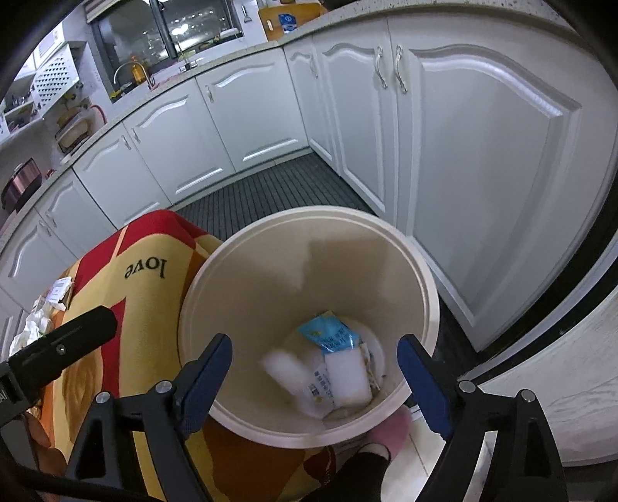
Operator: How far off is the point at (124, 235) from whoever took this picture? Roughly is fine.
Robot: 26 centimeters or so.
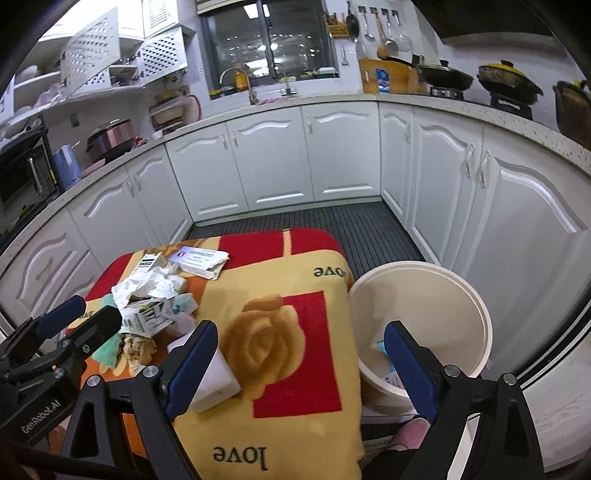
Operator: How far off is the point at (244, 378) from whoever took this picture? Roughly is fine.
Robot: 22 centimeters or so.
